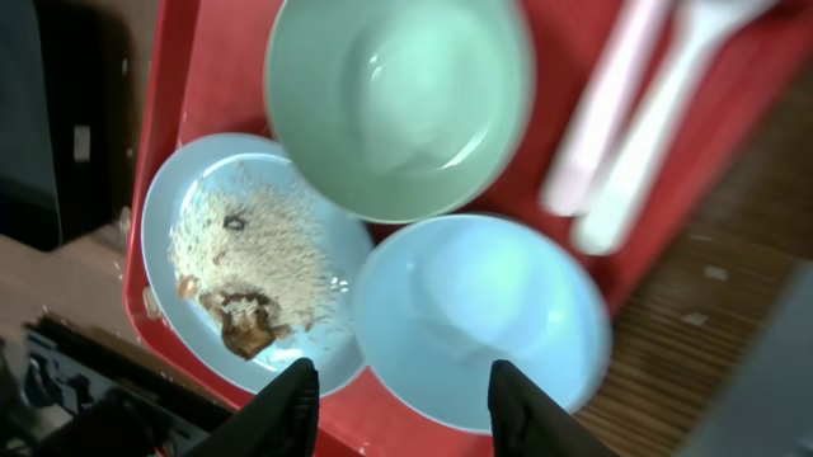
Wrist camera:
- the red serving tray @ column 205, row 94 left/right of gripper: left
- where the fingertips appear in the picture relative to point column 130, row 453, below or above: above
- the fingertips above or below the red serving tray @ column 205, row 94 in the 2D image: below
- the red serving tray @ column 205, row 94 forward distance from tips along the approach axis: 8 inches
